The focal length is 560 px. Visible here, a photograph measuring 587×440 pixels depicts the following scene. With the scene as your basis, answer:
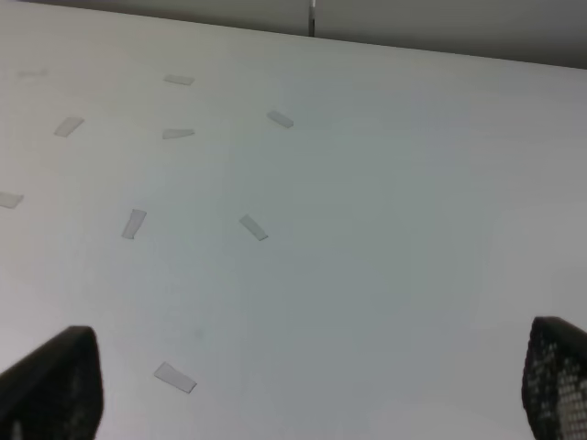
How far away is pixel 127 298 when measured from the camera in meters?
0.412

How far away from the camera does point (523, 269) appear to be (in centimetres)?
43.4

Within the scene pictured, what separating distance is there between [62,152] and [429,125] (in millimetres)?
352

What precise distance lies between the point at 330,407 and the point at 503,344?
0.130 meters

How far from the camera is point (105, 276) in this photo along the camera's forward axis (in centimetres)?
42.7

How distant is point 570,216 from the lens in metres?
0.472

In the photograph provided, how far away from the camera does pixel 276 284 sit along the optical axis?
0.421 meters

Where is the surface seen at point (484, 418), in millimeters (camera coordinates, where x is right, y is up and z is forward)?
(118, -124, 353)

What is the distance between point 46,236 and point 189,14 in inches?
15.03

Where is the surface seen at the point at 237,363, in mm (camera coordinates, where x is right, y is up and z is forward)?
(-39, -96, 376)

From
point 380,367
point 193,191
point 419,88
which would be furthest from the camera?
point 419,88

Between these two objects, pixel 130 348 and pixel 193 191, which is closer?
pixel 130 348

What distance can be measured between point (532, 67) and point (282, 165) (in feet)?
1.044

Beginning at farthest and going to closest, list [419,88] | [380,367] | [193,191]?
[419,88] > [193,191] > [380,367]

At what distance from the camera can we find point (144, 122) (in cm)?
55.7

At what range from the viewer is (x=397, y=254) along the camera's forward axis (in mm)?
443

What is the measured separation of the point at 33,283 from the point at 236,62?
0.333 m

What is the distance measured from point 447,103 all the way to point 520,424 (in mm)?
338

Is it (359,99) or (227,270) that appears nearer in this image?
(227,270)

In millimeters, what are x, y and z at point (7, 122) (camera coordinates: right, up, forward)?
(-284, 97, 557)

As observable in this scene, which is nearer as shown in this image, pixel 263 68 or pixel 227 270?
pixel 227 270

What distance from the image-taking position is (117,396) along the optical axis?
1.173 ft

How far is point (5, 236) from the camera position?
17.96 inches
